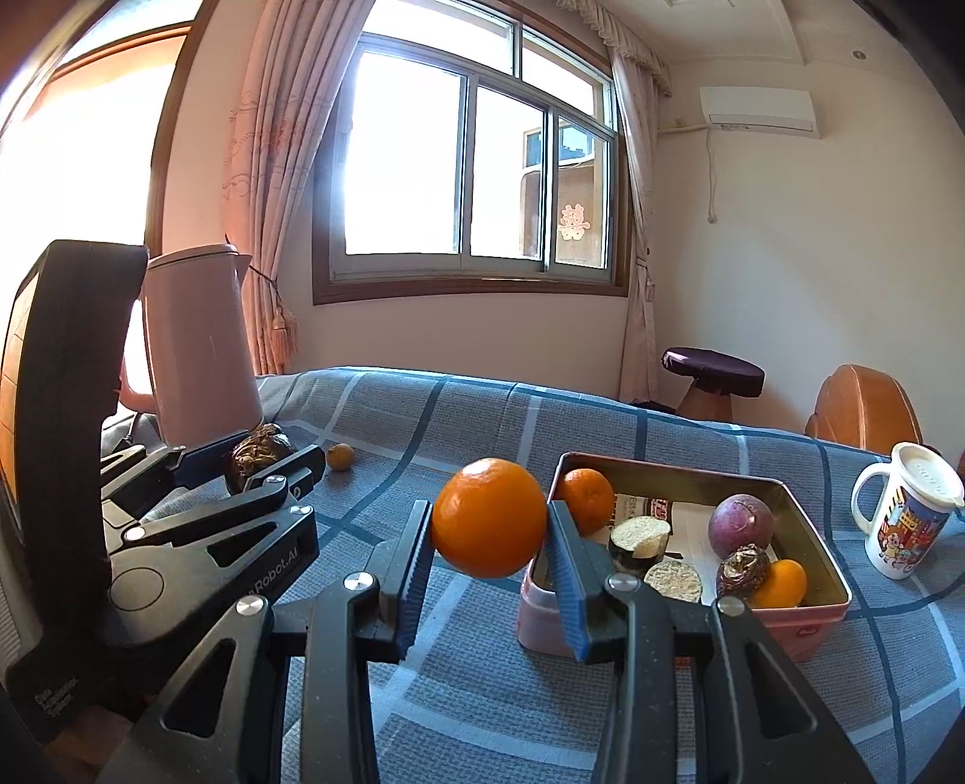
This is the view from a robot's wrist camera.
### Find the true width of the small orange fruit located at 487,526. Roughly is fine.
It's about 35 mm across.

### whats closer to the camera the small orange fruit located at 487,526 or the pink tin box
the small orange fruit

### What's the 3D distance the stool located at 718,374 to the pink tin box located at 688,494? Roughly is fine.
About 1664 mm apart.

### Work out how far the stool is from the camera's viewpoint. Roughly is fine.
It's roughly 1578 mm from the lens.

